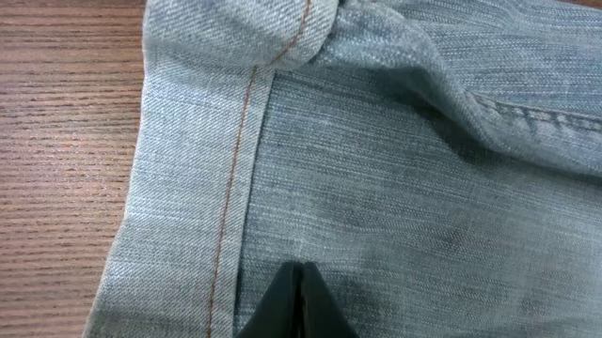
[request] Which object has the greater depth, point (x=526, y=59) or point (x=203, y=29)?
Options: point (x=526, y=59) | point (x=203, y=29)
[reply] point (x=526, y=59)
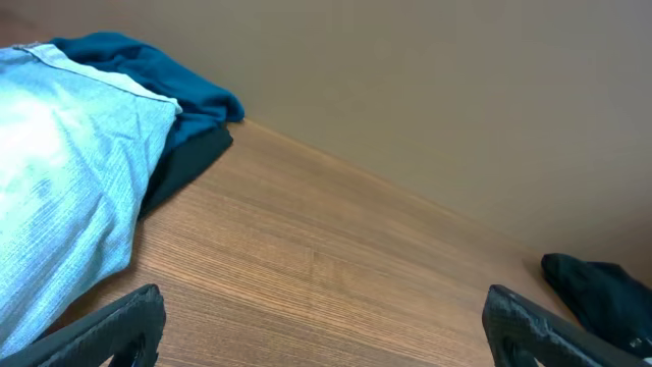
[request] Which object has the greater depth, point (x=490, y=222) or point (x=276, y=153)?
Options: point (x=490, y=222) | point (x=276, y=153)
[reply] point (x=490, y=222)
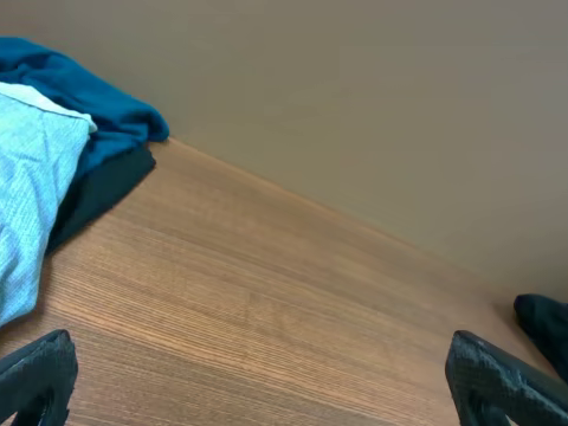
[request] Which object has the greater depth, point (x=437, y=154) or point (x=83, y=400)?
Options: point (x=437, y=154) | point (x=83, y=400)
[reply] point (x=437, y=154)
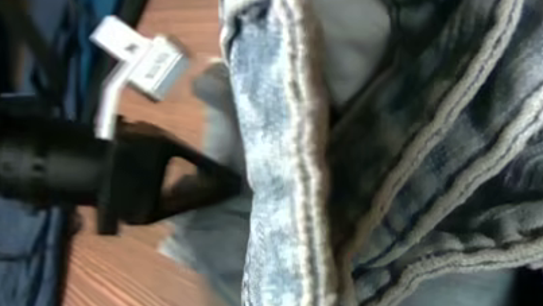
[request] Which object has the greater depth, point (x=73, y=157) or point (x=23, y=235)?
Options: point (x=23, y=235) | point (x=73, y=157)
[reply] point (x=23, y=235)
